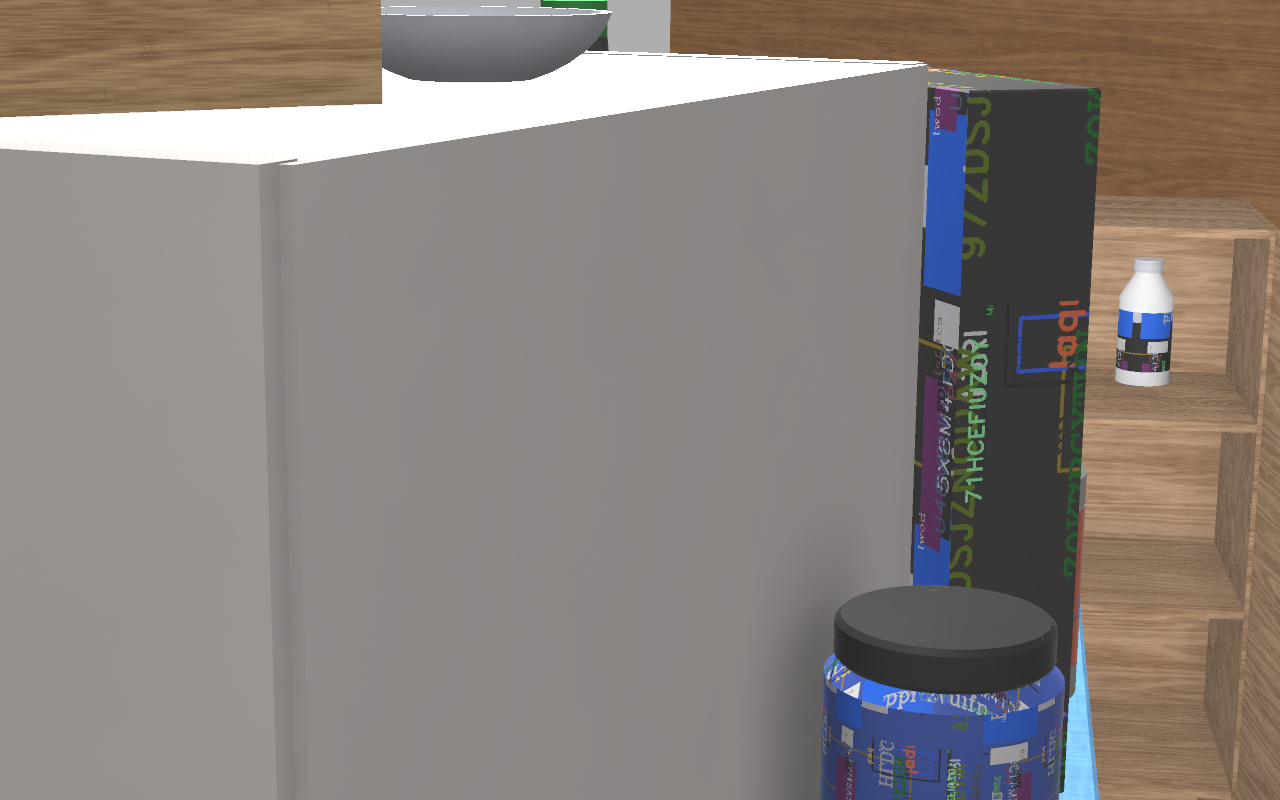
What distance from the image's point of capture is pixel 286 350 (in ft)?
1.430

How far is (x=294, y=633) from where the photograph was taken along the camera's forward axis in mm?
448

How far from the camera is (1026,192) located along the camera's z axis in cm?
81.4

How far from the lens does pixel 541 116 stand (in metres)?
0.547

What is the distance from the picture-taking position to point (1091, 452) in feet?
7.942

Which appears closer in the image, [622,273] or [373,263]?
[373,263]

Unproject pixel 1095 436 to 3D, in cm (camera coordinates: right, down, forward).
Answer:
(51.0, 4.1, 241.6)

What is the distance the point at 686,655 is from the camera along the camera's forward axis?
24.97 inches

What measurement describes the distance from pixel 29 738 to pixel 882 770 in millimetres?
305

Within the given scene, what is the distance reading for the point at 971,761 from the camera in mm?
682

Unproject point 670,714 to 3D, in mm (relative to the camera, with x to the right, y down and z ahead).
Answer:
(9, 91, 628)

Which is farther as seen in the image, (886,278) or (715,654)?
(886,278)

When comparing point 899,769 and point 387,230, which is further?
point 899,769

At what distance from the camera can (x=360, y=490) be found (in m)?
0.462

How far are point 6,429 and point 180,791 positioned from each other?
0.086 m

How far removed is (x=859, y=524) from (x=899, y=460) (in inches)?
1.78

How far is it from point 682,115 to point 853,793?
23.9cm

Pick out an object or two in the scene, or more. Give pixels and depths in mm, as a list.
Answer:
- jar (941,698): 682 mm
